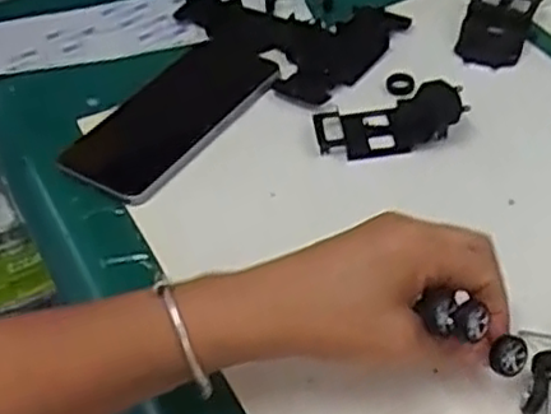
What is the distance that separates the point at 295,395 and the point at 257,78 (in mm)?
263

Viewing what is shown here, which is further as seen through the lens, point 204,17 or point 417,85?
point 204,17

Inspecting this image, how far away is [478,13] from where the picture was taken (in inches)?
24.07

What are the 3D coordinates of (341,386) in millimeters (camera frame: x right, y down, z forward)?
(33, 90, 414)

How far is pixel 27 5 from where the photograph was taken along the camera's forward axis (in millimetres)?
700

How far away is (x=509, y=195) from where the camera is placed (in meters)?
0.499

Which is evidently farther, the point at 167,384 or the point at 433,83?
the point at 433,83

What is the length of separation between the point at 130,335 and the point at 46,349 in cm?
3.6

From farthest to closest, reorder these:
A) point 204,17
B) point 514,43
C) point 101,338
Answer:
1. point 204,17
2. point 514,43
3. point 101,338

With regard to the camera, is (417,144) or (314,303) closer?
(314,303)

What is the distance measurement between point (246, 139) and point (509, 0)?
0.229 m

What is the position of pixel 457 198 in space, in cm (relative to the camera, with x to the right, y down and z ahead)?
(10.9, -0.5, 50.0)

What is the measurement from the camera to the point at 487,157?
51.4 cm

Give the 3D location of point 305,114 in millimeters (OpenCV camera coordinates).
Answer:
(20, -62, 563)

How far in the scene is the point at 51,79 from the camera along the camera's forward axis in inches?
25.74

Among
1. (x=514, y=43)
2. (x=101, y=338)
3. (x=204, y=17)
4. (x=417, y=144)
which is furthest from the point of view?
(x=204, y=17)

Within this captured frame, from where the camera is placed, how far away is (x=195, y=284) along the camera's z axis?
0.393 meters

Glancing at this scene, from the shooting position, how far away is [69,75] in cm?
65.4

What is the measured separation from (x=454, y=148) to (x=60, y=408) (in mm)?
294

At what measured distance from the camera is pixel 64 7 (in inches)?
27.54

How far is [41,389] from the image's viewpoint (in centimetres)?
36.0

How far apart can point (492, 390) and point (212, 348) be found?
14.0 centimetres

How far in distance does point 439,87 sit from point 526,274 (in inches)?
6.28
